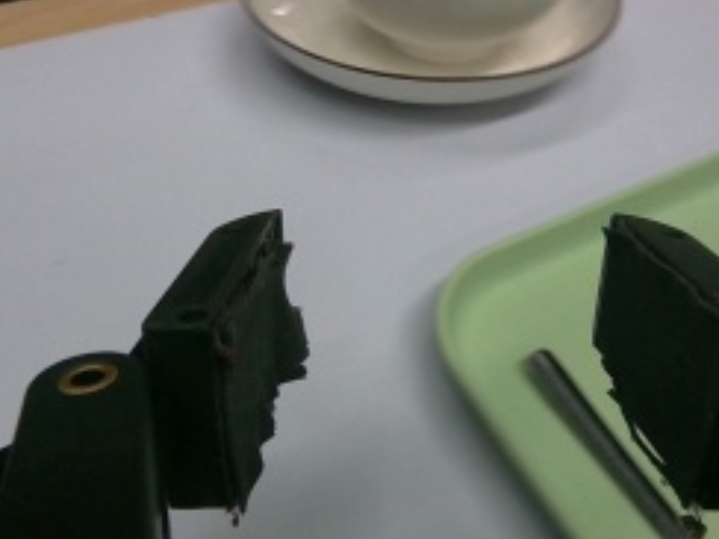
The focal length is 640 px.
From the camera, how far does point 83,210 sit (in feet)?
0.805

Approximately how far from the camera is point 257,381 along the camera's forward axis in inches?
3.48

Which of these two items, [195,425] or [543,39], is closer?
[195,425]

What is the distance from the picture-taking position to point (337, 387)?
194 mm

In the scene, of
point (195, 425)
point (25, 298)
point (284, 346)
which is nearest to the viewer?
point (195, 425)

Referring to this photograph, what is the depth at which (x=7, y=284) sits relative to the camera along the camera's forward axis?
0.222m

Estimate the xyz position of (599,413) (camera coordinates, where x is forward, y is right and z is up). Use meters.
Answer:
(0.181, 0.069, -0.041)

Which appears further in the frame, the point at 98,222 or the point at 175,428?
the point at 98,222

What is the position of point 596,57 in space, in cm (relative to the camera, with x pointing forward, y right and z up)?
(31.4, 12.0, 10.7)

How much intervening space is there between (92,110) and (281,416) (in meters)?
0.180

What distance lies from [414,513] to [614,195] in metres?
0.133

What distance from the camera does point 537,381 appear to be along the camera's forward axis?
188 millimetres

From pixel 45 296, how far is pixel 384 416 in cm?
12.1

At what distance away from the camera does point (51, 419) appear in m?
0.065

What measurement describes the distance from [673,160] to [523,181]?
6.8 centimetres

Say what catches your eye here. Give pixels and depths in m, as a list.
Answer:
- handle (602, 443): 0.175 m

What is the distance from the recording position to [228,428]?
77 mm

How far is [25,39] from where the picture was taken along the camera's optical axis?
363 mm
